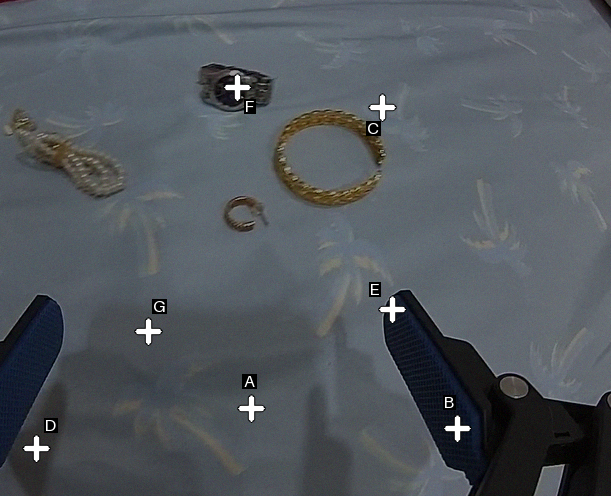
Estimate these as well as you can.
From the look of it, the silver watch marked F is two hundred twenty-two millimetres from the camera.
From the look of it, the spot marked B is eighty millimetres from the camera.
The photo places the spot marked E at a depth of one hundred twenty millimetres.
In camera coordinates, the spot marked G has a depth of one hundred sixty-four millimetres.
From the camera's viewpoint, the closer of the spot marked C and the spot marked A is the spot marked A.
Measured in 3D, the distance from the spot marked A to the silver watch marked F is one hundred sixty-six millimetres.
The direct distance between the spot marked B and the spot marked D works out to one hundred fifty millimetres.
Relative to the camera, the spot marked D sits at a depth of one hundred thirty-two millimetres.
